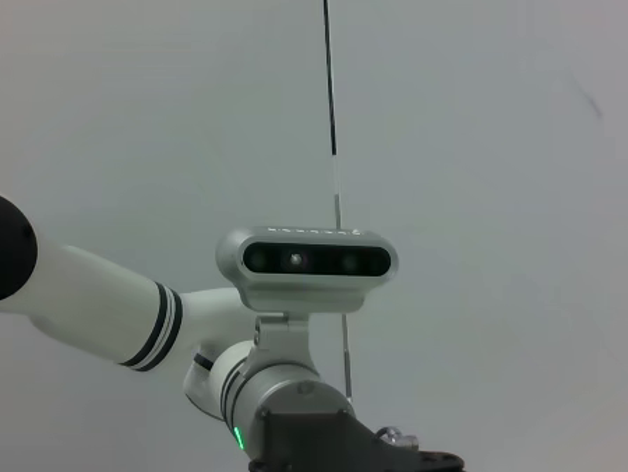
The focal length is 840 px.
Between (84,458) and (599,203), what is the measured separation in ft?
1.784

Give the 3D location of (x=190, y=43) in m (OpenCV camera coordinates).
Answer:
(-0.115, -0.178, 0.794)

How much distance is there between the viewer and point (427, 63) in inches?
31.45

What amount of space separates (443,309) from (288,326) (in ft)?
1.212

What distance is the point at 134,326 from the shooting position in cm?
51.4

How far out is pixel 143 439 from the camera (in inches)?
31.56

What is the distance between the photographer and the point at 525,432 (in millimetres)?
800

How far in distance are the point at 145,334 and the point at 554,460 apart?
459mm

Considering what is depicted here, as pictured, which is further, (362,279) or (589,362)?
(589,362)

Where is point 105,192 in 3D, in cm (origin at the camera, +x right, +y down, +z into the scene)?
(-19.8, -4.2, 80.0)

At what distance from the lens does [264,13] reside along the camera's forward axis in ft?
2.604

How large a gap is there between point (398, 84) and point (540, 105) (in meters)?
0.133

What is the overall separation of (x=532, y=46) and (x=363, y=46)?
155mm

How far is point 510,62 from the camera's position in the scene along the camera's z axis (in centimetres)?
79.9

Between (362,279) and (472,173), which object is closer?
(362,279)

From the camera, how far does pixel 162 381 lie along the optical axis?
0.800m

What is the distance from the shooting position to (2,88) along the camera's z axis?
2.601 ft

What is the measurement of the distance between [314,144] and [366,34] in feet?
0.366

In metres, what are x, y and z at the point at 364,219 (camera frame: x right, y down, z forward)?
(0.048, -0.015, 0.801)

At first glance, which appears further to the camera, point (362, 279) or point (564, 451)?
point (564, 451)

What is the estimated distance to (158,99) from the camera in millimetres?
797
